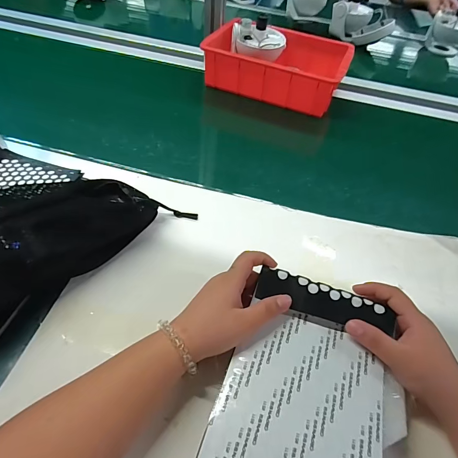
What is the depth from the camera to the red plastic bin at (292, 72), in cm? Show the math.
Edges: (200, 44), (342, 80)
True size parallel to the image plane ≈ 32.5 cm
Apparent size = √((342 − 200)² + (80 − 44)²) = 146 px
Focal length ≈ 320 px
Depth = focal length × true size / apparent size = 320 × 32.5 / 146 = 71.2 cm
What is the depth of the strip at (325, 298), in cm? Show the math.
Edges: (257, 281), (398, 328)
True size parallel to the image plane ≈ 14.9 cm
Apparent size = √((398 − 257)² + (328 − 281)²) = 149 px
Depth = focal length × true size / apparent size = 320 × 14.9 / 149 = 32.0 cm
